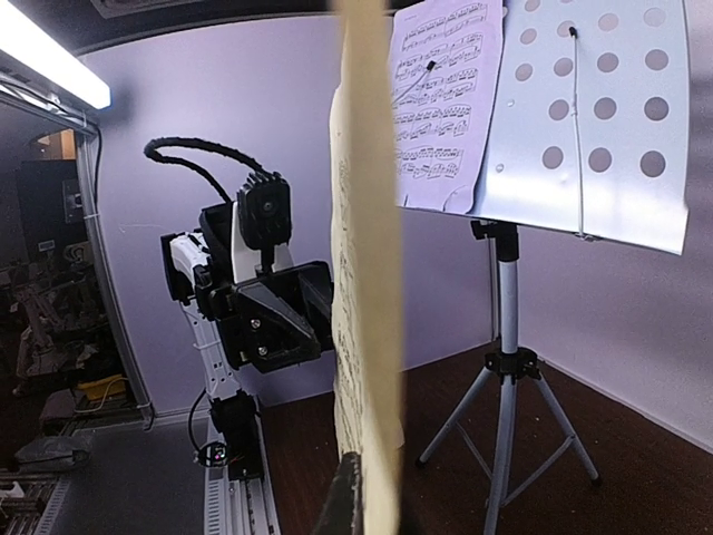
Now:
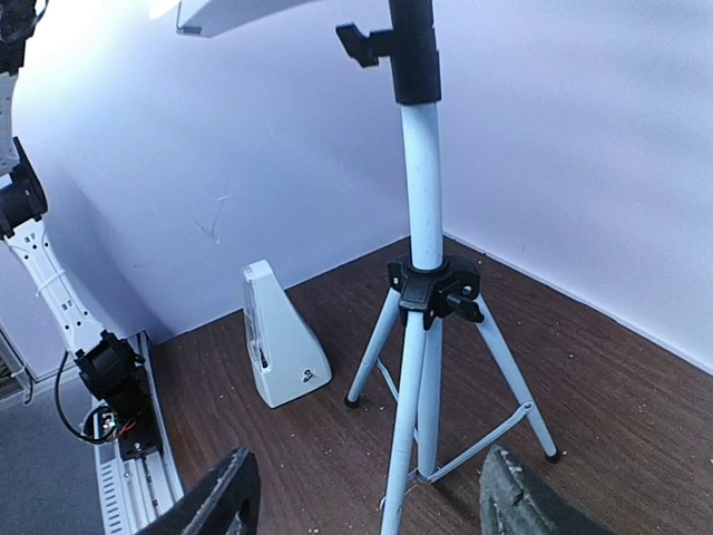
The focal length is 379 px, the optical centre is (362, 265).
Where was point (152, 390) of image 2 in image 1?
[260, 436]
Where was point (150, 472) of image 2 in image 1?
[251, 491]
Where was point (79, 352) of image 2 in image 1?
[216, 399]
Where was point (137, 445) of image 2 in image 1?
[244, 470]
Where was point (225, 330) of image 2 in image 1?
[324, 403]
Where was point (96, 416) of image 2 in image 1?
[209, 448]
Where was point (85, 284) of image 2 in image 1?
[216, 350]
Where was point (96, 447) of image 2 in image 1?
[207, 469]
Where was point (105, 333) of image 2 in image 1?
[239, 391]
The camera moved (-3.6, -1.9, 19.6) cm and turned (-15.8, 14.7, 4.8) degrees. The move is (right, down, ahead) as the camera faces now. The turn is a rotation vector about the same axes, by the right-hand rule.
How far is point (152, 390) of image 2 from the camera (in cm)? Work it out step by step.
Same point in image 1: (260, 436)
Lens distortion: too large to triangulate
Estimated depth ≈ 54.3 cm
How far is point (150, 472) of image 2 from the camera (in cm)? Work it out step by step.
Same point in image 1: (251, 491)
Lens distortion: too large to triangulate
Estimated depth ≈ 41.0 cm
